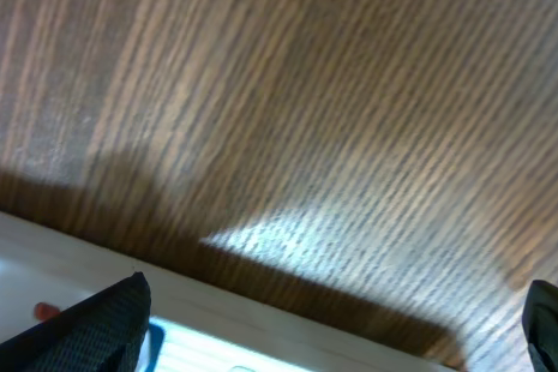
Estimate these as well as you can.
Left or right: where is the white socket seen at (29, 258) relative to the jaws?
Left.
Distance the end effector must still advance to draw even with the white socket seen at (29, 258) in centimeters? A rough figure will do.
Approx. 1 centimeter.
